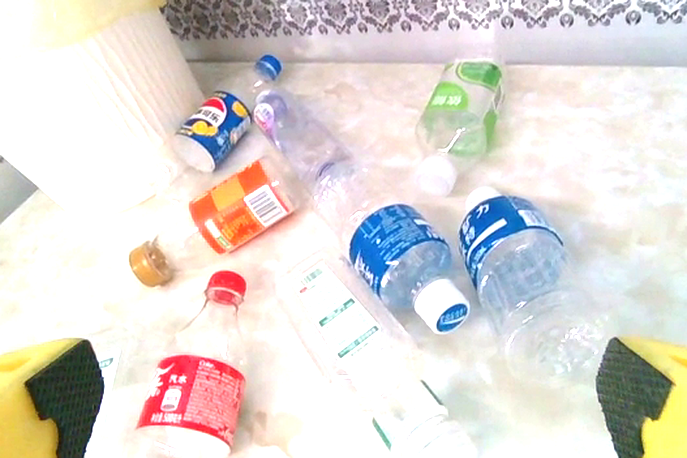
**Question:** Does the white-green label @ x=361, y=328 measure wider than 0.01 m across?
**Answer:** Yes.

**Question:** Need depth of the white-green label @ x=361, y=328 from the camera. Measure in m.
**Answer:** Roughly 0.31 m.

